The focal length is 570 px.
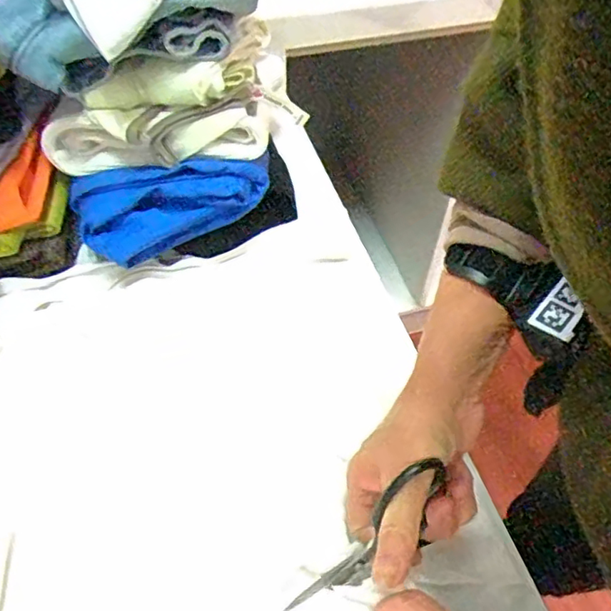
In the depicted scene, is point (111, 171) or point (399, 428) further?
point (111, 171)

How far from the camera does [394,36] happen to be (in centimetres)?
76.1

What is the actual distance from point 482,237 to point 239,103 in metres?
0.25

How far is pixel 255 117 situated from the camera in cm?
48.6

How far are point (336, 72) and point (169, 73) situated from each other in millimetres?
371

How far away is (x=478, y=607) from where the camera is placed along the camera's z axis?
362 mm

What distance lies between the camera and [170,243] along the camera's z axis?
19.83 inches

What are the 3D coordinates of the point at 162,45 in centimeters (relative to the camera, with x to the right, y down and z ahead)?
(-10.7, -19.5, 42.7)

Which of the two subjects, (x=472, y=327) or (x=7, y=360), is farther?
(x=7, y=360)

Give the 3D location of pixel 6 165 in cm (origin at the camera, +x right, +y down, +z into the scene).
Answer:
(-24.6, -11.5, 46.9)

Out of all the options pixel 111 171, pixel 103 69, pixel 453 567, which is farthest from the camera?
pixel 111 171

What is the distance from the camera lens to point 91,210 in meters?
0.48

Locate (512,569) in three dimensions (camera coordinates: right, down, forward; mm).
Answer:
(135, 173, 373)

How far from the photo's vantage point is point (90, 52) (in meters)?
0.44

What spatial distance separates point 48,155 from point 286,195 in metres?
0.21

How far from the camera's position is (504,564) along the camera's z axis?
1.231 feet

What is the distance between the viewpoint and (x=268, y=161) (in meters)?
0.50

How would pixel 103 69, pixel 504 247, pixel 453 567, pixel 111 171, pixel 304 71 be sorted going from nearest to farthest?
pixel 504 247 → pixel 453 567 → pixel 103 69 → pixel 111 171 → pixel 304 71

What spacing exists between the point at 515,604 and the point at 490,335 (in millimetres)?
177

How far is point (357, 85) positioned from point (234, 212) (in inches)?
15.15

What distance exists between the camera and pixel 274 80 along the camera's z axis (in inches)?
24.23

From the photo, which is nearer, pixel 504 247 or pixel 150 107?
pixel 504 247

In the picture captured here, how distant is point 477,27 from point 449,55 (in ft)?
0.16
